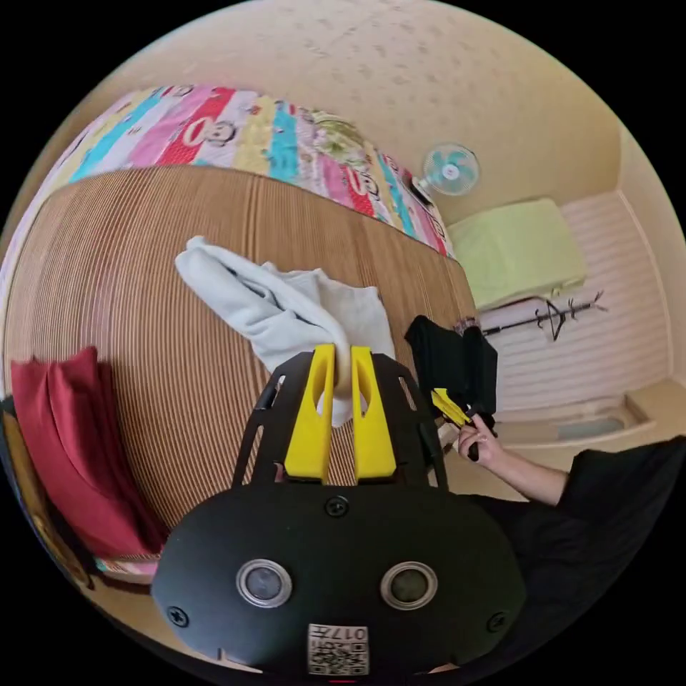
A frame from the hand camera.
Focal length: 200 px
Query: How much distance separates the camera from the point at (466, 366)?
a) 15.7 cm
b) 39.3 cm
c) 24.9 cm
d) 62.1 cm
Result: d
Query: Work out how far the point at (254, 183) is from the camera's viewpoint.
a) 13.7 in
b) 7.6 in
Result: a
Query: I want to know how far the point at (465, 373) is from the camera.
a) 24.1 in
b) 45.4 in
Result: a
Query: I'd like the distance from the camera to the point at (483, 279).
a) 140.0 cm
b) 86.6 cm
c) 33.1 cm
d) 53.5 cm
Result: a
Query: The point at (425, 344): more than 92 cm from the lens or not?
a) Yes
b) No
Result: b
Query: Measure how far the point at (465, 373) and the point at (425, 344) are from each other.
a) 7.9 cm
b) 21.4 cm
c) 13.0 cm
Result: b
